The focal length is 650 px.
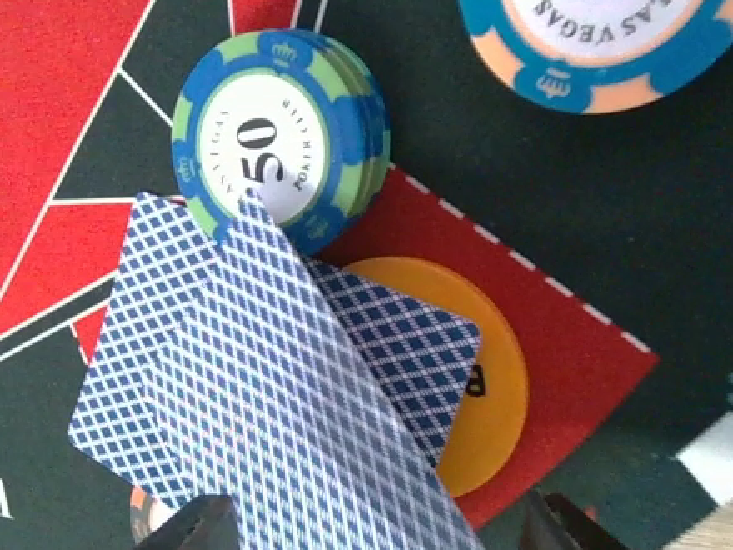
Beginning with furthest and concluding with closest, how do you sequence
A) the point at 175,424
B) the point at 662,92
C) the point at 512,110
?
the point at 175,424
the point at 512,110
the point at 662,92

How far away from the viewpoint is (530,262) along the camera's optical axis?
11.2 cm

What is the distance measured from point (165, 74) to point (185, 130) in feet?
0.08

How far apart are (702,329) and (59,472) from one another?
0.546 feet

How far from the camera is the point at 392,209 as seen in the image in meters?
0.12

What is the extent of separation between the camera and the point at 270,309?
0.11m

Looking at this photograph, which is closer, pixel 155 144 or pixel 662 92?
pixel 662 92

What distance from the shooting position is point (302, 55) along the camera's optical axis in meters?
0.11

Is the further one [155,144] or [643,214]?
[155,144]

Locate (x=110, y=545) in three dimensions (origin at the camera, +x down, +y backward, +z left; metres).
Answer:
(0.075, -0.176, 0.071)

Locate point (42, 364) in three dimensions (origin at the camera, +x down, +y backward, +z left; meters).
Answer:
(0.024, -0.173, 0.087)

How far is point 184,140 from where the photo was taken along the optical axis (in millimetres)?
122

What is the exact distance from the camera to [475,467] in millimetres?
119

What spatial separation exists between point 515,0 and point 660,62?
0.02 m

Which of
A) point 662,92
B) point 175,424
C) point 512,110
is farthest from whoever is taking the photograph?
point 175,424

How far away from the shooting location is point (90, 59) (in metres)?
0.14

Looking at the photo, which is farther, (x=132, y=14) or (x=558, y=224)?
(x=132, y=14)

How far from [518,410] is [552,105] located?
0.05 meters

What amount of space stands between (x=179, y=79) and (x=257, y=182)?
0.119 ft

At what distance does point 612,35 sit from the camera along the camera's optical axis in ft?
0.29

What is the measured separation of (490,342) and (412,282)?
0.058 feet

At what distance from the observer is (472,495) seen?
0.411ft

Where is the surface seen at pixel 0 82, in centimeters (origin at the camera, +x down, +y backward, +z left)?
(-4.7, -15.8, 8.9)
